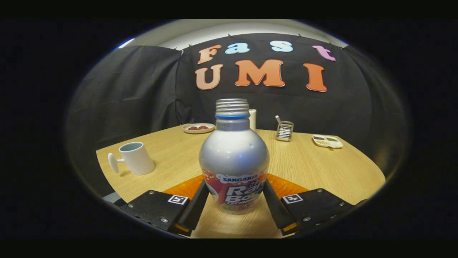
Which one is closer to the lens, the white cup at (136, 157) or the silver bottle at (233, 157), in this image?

the silver bottle

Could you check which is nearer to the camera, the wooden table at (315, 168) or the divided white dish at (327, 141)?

the wooden table

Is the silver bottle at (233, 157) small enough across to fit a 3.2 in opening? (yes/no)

yes

